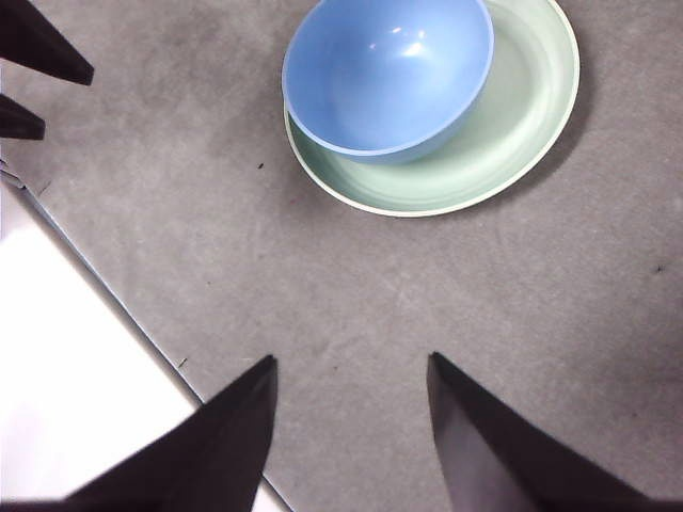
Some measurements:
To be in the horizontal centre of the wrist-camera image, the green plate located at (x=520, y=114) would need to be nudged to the left.
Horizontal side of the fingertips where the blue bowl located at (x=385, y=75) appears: right
